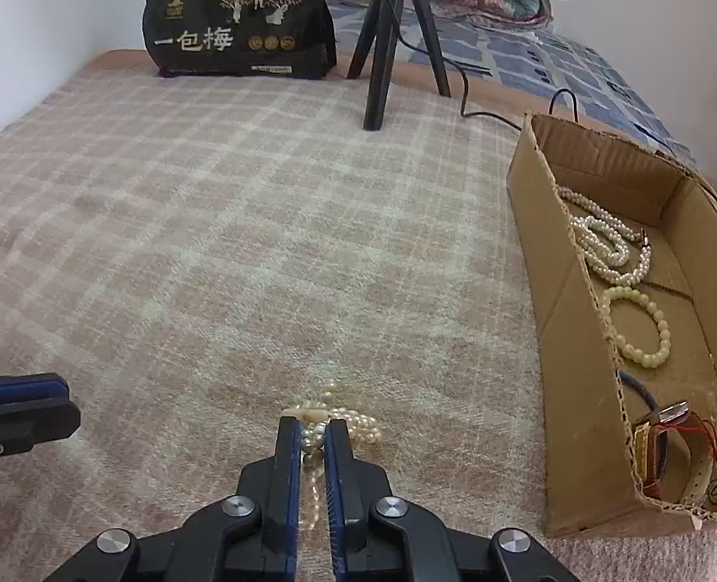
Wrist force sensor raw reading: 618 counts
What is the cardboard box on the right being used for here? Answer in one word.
Storage

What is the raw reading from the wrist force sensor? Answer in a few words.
618 counts

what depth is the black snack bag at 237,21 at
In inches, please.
14.5

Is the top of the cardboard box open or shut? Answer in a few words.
The top is open

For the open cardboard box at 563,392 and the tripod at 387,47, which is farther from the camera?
tripod

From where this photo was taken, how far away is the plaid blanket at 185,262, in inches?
8.3

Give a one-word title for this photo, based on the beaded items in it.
Jewelry

